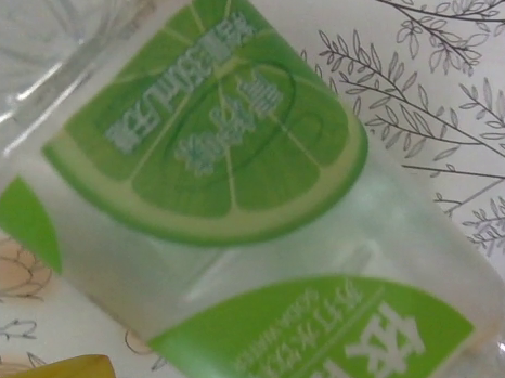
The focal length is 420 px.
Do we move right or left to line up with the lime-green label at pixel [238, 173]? left
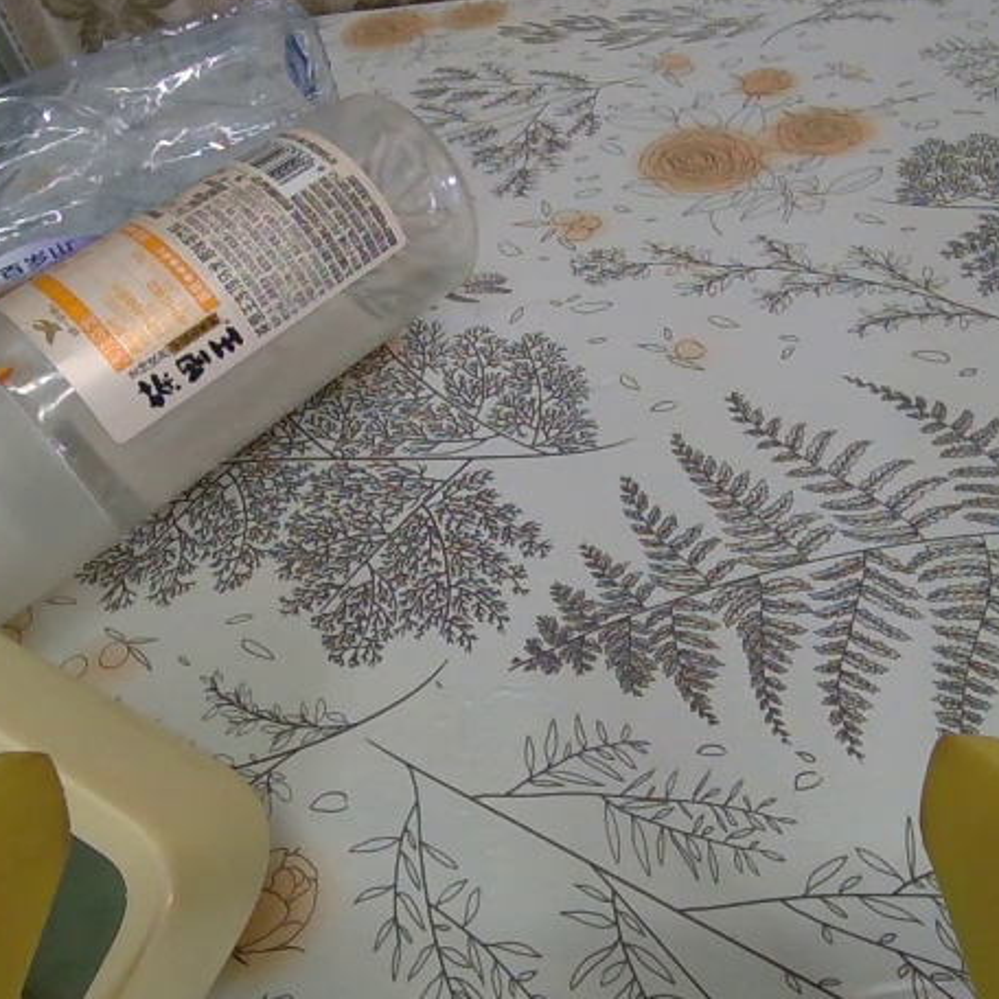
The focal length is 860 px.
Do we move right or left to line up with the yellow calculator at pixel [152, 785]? left
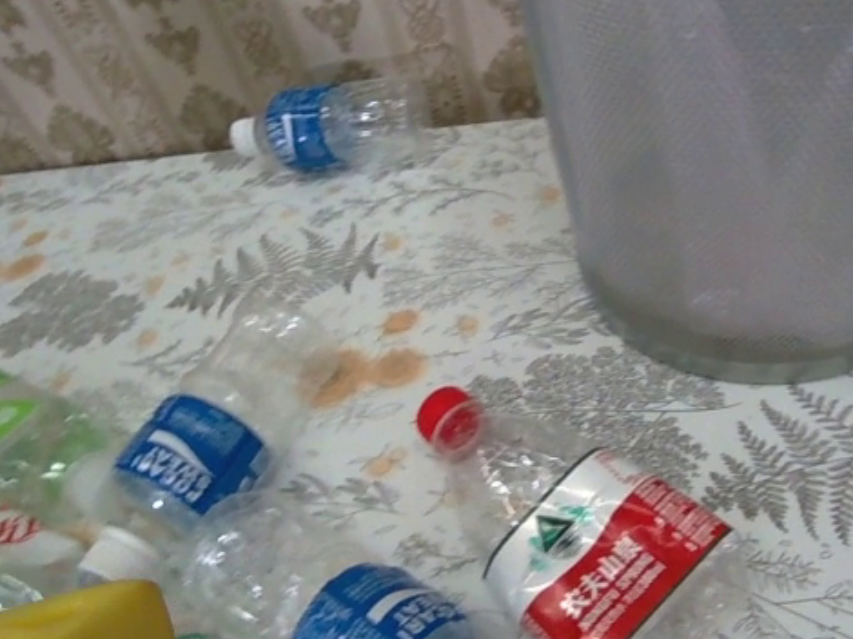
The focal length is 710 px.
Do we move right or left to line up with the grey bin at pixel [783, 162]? right
